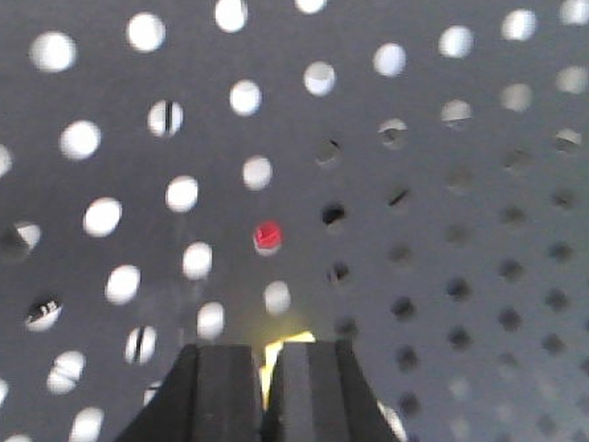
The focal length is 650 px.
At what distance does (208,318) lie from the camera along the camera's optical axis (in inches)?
5.80

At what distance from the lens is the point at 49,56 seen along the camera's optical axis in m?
0.115

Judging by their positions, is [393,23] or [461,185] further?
[461,185]

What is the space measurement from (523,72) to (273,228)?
6.8cm

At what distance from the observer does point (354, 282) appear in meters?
0.159

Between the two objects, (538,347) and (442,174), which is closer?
(442,174)

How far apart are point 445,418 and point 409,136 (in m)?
0.088

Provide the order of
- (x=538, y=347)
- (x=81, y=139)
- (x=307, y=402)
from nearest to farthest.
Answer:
(x=307, y=402), (x=81, y=139), (x=538, y=347)

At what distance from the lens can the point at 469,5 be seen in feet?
0.467

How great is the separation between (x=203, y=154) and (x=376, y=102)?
0.040 m

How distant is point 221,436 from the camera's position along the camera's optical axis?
84 millimetres

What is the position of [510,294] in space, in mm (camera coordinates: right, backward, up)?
(58, -181, -20)

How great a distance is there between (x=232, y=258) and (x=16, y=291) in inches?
1.77

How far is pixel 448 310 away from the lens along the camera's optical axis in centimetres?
17.4

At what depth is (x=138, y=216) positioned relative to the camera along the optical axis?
5.19 inches

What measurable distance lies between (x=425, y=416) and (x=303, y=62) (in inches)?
4.24

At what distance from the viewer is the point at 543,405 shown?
205 millimetres

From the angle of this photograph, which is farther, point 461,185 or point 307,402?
point 461,185

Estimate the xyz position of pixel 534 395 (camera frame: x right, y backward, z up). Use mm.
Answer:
(72, -201, -53)

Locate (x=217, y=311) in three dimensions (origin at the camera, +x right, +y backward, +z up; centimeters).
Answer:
(-1.7, -14.8, -2.1)

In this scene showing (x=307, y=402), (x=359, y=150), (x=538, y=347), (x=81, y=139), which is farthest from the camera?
(x=538, y=347)

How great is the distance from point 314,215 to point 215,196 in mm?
24

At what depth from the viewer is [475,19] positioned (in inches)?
5.67
